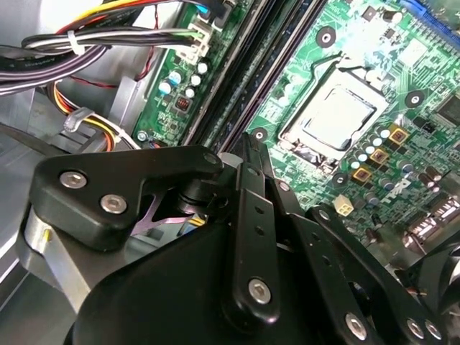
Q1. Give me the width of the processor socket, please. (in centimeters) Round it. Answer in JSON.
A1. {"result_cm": 6}

